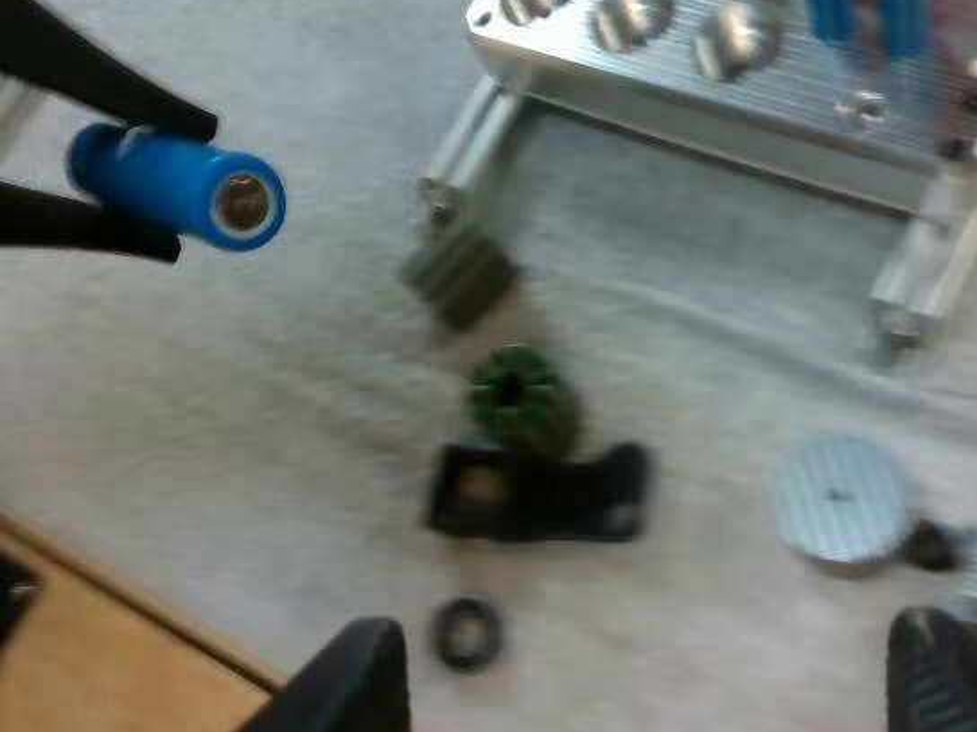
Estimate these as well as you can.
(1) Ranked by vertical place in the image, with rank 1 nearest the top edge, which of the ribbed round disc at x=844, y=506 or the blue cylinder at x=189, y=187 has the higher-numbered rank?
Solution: the ribbed round disc
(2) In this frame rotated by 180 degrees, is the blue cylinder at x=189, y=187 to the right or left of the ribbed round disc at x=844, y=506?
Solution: right
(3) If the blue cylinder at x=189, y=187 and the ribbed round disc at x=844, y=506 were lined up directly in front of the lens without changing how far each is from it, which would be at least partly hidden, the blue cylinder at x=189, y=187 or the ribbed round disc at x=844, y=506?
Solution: the ribbed round disc
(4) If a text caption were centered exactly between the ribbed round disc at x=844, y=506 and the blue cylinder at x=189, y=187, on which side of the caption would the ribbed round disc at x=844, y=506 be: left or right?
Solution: right
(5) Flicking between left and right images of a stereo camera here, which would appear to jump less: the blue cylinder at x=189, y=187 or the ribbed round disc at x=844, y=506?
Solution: the ribbed round disc
